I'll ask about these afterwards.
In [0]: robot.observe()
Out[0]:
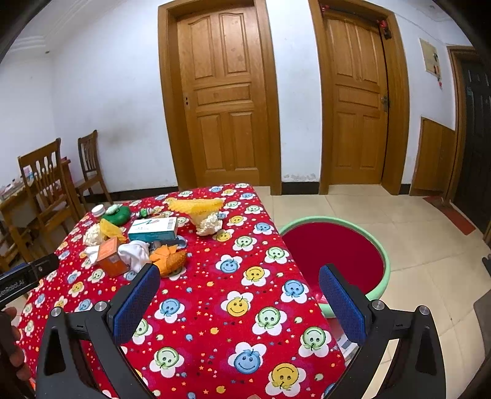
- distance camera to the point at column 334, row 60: 1.17 metres
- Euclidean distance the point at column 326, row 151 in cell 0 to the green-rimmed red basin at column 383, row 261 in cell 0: 1.40 metres
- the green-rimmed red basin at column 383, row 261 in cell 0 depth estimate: 0.26 metres
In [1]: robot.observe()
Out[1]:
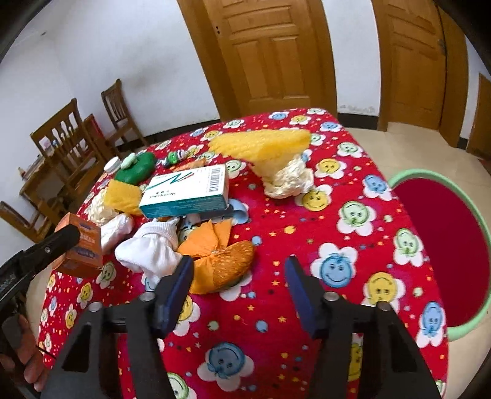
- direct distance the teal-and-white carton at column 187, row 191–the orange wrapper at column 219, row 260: 0.08 metres
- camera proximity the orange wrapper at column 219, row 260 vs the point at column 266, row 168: The orange wrapper at column 219, row 260
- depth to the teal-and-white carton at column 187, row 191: 0.17 metres
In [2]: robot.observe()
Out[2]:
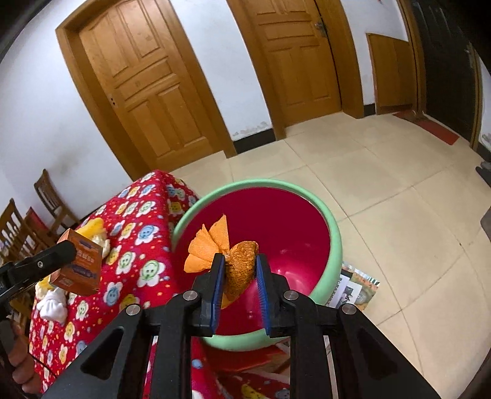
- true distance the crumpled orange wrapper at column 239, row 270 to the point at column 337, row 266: 0.10 metres
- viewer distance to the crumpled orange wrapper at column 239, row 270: 0.11 metres
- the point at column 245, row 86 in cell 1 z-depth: 1.41 metres
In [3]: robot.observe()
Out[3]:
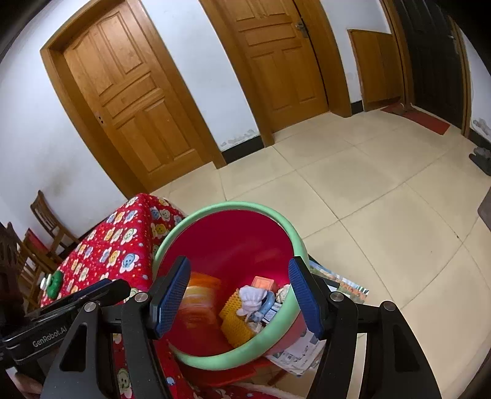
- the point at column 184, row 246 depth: 0.32 metres
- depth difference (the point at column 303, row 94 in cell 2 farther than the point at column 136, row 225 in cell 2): 1.19 metres
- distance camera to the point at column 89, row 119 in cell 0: 1.46 metres
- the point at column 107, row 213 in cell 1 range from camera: 0.22 metres
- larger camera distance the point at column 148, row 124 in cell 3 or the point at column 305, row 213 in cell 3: The point at column 148, row 124 in cell 3
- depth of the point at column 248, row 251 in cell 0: 0.29 metres
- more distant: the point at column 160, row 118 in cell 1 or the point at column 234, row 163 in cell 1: The point at column 160, row 118 in cell 1
